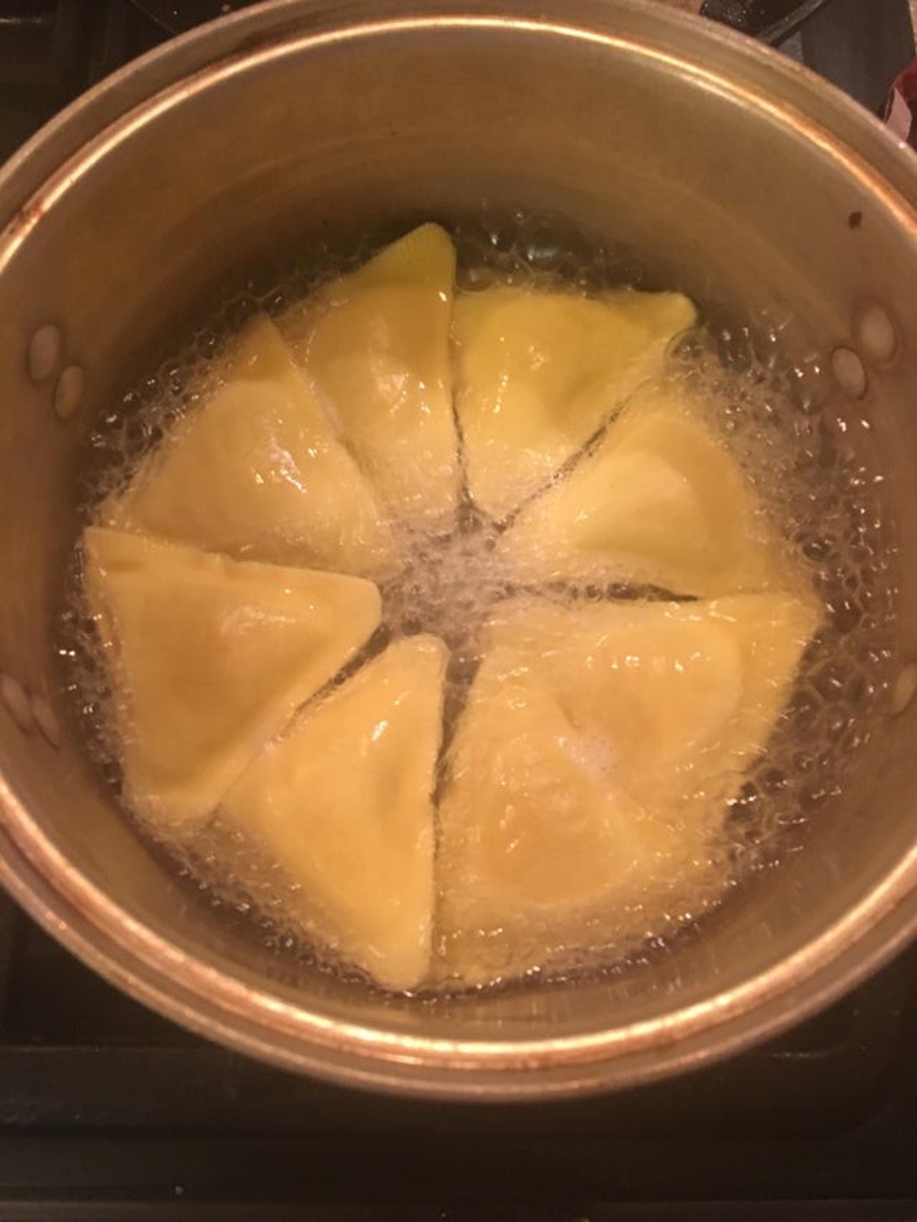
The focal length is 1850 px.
The ravioli arranged in circle at (381, 705) — how wide is it in reality? I need it in centimetres. Return JSON. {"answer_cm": 14.5}
Tell me the distance from the viewpoint to the ravioli arranged in circle at (381, 705). I need it in centimetres. Return JSON. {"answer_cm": 36.7}
